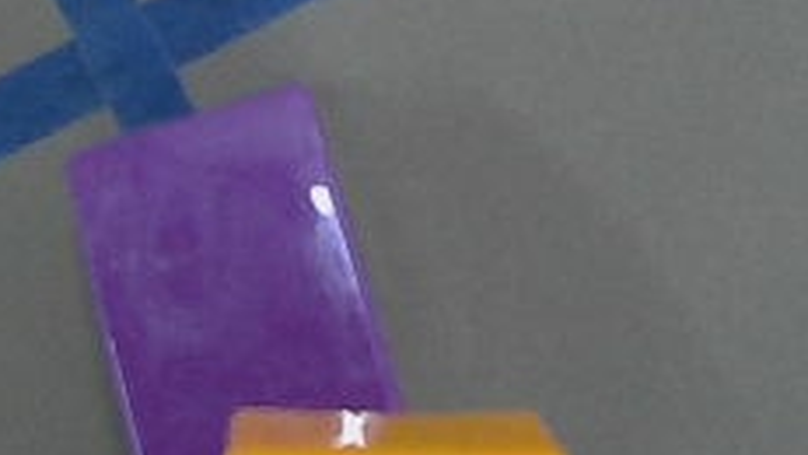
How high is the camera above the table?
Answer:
about 8.4 in
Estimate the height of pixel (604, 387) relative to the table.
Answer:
about 0.0 in
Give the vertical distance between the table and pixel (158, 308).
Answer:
about 0.9 in
